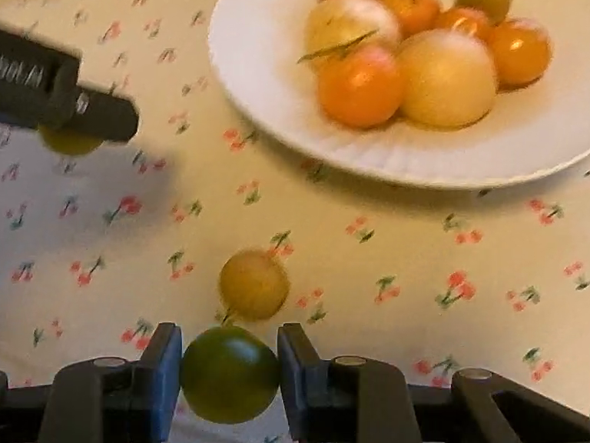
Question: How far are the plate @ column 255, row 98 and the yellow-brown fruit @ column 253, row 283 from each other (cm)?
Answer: 8.1 centimetres.

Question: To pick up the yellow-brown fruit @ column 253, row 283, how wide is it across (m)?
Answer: 0.027 metres.

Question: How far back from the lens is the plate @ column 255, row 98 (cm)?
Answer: 24.2 centimetres.

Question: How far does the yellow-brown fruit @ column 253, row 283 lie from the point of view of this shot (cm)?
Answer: 20.9 centimetres.

